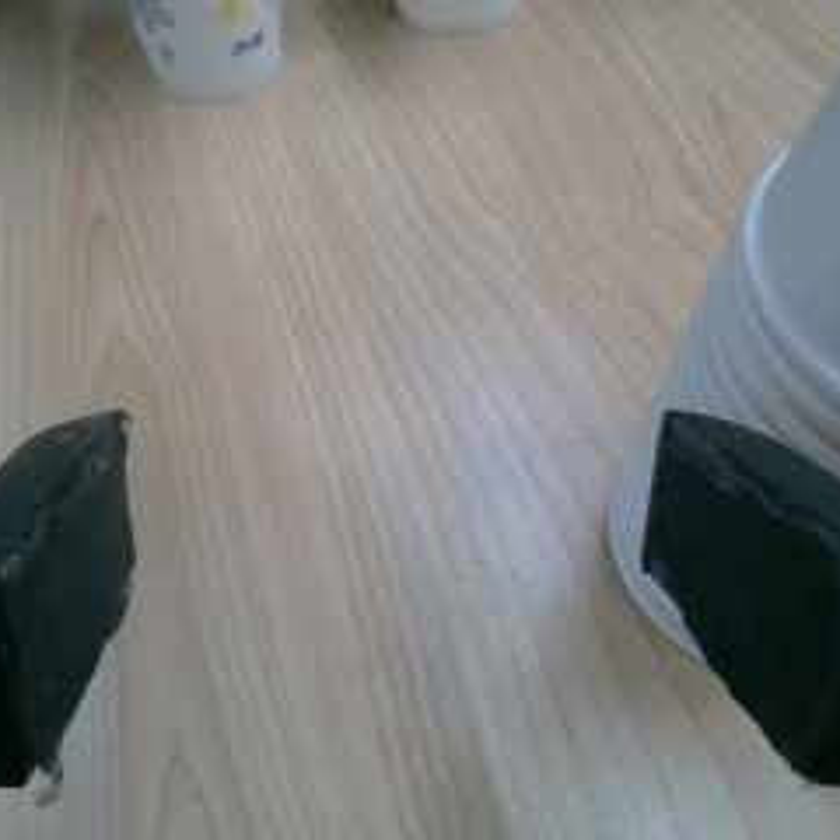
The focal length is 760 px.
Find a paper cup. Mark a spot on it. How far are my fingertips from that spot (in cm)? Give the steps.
Where the fingertips would meet: pixel (387, 463), depth ≈ 11.2 cm
Paper cup: pixel (211, 40), depth ≈ 28.2 cm
Ahead = object depth − fingertip depth = 28.2 − 11.2 = 17.0 cm
Right of the fingertips ≈ -5.2 cm
Down from the fingertips ≈ -14.7 cm
Total distance = √(ahead² + right² + down²) = √(17.0² + (-5.2)² + (-14.7)²) = 23.1 cm
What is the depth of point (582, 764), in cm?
16.1
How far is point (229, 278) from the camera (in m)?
0.248
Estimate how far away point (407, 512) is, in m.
0.197
